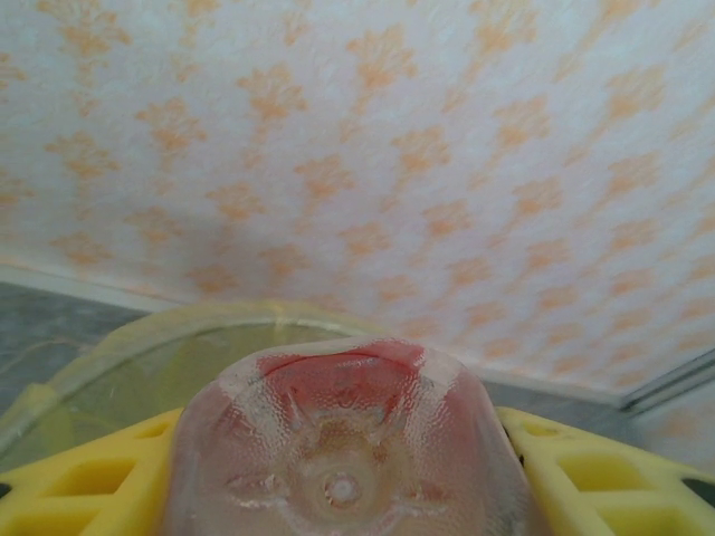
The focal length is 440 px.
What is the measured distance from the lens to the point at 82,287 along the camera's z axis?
0.499m

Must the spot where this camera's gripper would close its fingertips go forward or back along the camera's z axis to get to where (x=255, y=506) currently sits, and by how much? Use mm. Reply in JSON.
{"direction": "back", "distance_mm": 22}

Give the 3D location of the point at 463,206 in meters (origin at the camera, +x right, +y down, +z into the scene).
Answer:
(0.117, -0.066, 0.462)

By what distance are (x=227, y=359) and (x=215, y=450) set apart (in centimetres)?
14.8

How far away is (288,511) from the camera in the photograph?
0.232 ft

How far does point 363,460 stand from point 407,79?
1.134 ft

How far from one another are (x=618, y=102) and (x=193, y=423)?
438mm

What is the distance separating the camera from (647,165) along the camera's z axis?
0.434 m

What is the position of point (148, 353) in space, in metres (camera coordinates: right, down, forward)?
(-0.087, 0.036, 0.186)

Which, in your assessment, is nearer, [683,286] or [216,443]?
[216,443]

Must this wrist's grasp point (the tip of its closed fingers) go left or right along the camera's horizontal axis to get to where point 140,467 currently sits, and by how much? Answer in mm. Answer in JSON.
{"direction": "left", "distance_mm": 34}

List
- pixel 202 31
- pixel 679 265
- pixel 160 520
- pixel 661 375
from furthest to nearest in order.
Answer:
pixel 661 375, pixel 679 265, pixel 202 31, pixel 160 520

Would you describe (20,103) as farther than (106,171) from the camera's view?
No

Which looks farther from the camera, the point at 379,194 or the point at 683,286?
the point at 683,286

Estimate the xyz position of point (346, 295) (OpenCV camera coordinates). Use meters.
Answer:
(-0.007, 0.033, 0.560)

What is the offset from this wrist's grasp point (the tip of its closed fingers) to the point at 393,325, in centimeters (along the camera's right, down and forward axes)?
(5.7, 4.4, 51.8)

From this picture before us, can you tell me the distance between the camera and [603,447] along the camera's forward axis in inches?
2.81

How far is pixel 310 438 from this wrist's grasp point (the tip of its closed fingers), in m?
0.021

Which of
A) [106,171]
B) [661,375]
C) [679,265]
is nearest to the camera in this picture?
[106,171]

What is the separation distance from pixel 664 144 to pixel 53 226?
615 mm

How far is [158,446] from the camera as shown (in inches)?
2.93

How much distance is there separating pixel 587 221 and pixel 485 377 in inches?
11.76

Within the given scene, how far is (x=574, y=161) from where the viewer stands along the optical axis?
42.7cm

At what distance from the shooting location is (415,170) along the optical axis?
0.427 m

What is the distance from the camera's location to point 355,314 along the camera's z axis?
1.929 feet

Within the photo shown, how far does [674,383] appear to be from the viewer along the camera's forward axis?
29.23 inches

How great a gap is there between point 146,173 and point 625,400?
85.9 cm
